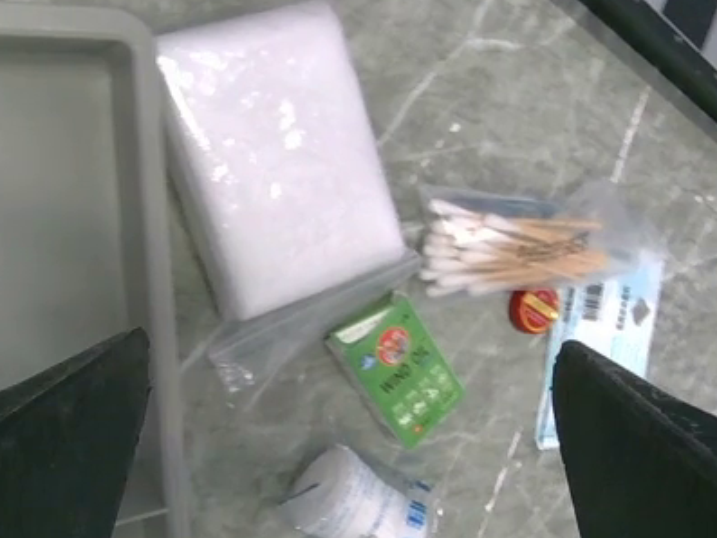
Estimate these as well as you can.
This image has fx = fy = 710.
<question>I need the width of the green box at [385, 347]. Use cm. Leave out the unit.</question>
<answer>3.5</answer>
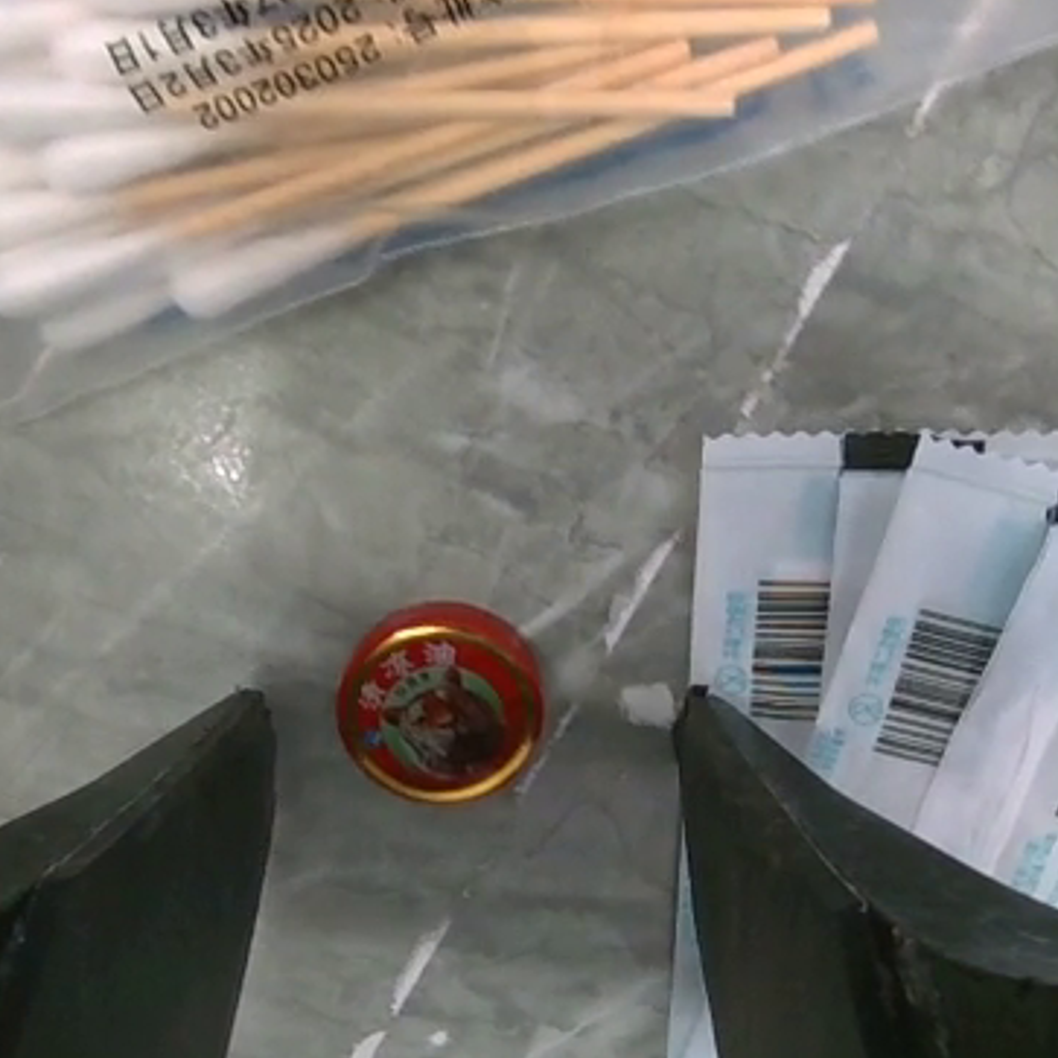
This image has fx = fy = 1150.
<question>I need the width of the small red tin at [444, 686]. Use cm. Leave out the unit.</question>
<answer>2.6</answer>
